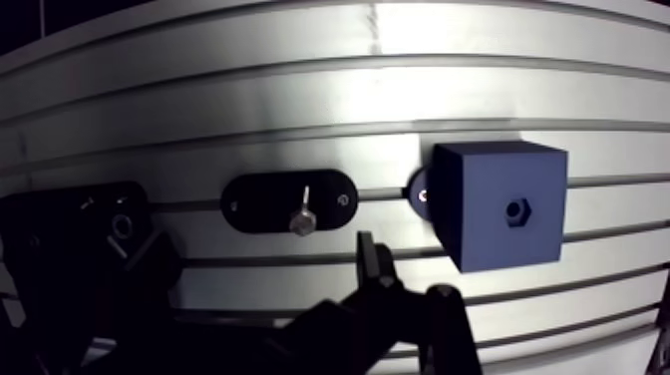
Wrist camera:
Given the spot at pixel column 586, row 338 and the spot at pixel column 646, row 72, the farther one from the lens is the spot at pixel column 586, row 338.
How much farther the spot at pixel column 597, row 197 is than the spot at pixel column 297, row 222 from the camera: 1.5 inches.
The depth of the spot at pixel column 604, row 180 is 11.1 inches.
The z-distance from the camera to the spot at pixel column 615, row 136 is 10.5 inches.
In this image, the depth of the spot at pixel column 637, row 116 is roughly 10.2 inches.
